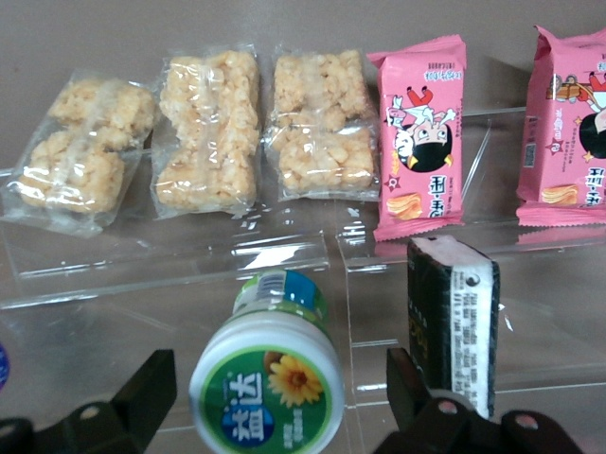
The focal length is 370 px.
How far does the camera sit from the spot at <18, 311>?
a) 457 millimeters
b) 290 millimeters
b
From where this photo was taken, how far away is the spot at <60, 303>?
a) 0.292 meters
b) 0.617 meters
a
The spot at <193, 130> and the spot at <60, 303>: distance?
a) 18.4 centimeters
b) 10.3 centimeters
a
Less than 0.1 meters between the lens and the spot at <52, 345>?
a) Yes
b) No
b
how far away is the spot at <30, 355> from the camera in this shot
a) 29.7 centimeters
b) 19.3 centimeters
a
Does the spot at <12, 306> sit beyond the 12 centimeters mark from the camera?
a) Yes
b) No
a
